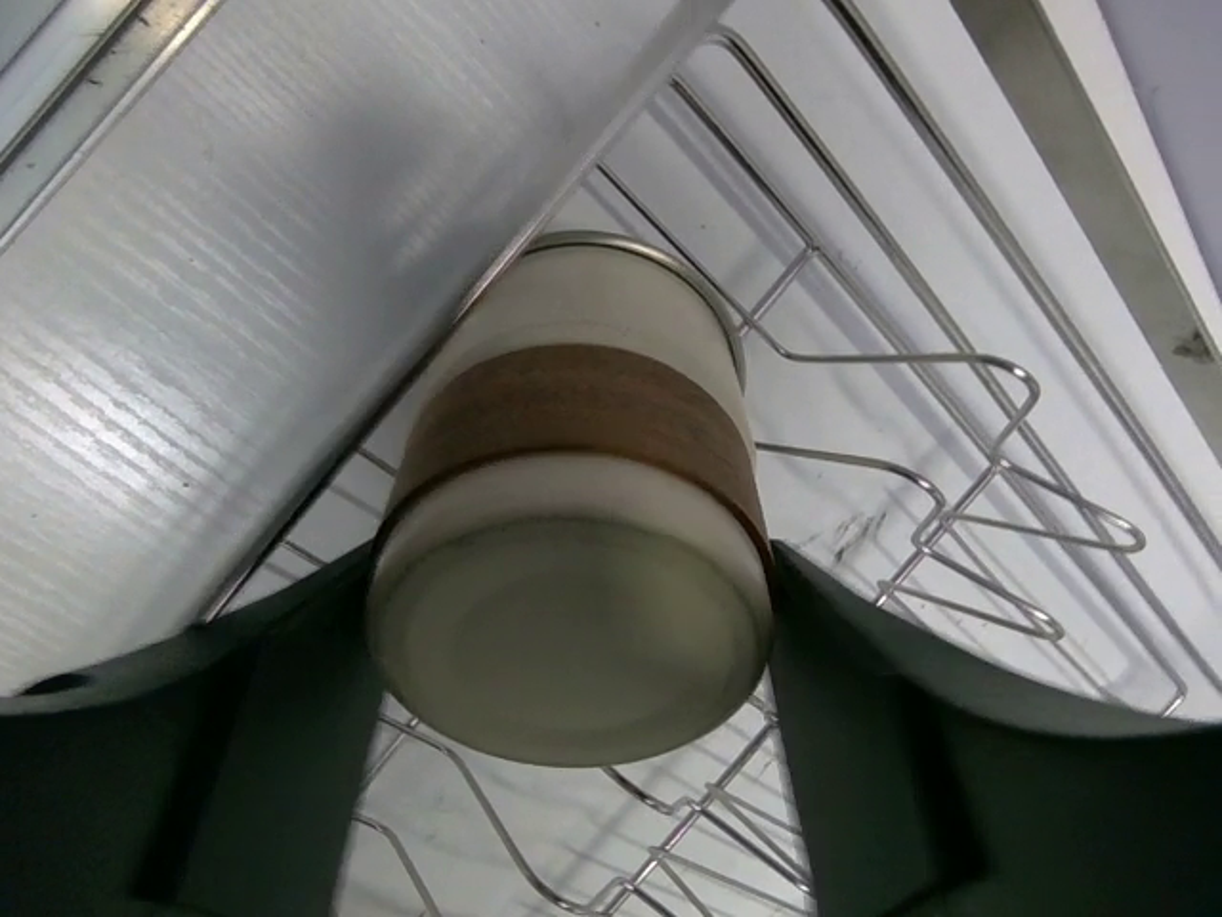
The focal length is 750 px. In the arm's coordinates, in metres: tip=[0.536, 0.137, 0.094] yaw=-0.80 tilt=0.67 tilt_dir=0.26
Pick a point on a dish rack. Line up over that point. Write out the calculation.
Dish rack: at (673, 879)
Spot straight below the gripper: (578, 552)
Offset right in the image ≈ 0.069 m
Offset up in the image ≈ -0.196 m
Image right, in the arm's axes = (cos(yaw), sin(yaw)) = (cos(-0.80), sin(-0.80)) = (0.697, -0.717)
Image up, in the arm's axes = (-sin(yaw), cos(yaw)) = (0.717, 0.697)
Move = offset right × image right + offset up × image up = 0.069 × (0.697, -0.717) + (-0.196) × (0.717, 0.697) = (-0.092, -0.186) m
Target = tip + move = (0.536, 0.137) + (-0.092, -0.186) = (0.444, -0.049) m
Length of the move = √((-0.092)² + (-0.186)²) = 0.208 m
Lined up before moving (within 0.02 m)? 0.208 ≥ 0.02, so no
